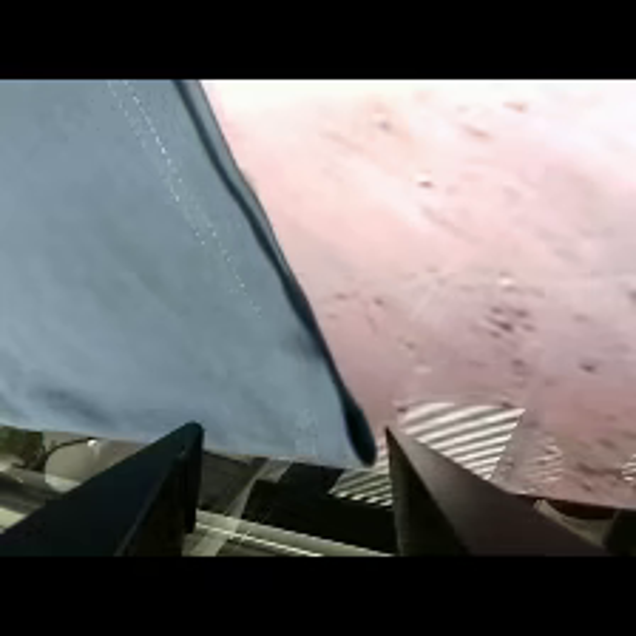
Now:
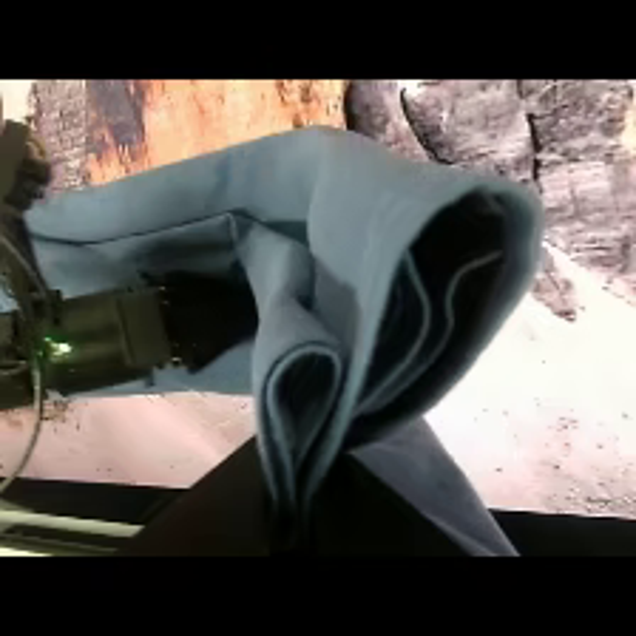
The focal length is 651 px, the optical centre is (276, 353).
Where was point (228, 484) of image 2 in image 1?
on the gripper
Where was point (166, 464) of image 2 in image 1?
out of view
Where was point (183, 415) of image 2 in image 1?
out of view
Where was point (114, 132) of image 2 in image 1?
out of view
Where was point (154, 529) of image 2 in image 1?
on the gripper
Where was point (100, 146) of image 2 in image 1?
out of view
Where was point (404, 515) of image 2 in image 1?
on the gripper
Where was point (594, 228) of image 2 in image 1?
out of view
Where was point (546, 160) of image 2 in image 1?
out of view
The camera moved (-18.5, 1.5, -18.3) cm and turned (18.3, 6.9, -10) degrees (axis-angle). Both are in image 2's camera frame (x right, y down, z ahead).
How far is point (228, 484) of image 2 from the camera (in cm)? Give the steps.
Match in image 1: it moves with the camera, so can't triangulate
Depth ≈ 12.4 cm
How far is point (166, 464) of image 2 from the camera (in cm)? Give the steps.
Match in image 1: out of view, so can't triangulate
Depth ≈ 53.7 cm
